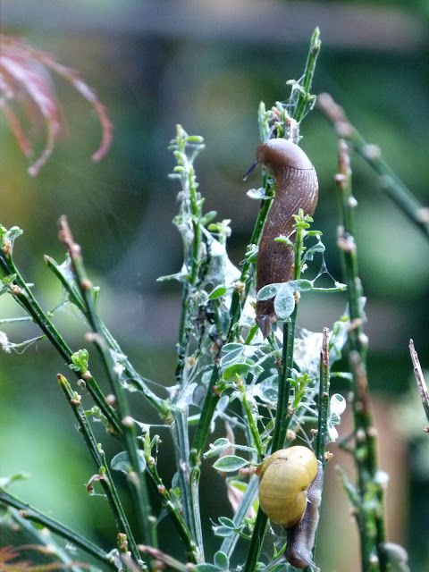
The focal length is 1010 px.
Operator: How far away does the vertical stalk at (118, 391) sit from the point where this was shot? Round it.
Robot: ~23 centimetres
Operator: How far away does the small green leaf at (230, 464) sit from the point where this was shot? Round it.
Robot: ~29 centimetres
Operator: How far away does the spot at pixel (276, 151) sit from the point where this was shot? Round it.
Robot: ~29 centimetres
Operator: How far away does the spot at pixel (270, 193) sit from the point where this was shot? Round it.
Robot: ~30 centimetres
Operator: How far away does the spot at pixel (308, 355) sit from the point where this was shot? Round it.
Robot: ~33 centimetres
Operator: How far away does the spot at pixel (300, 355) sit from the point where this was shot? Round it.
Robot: ~33 centimetres
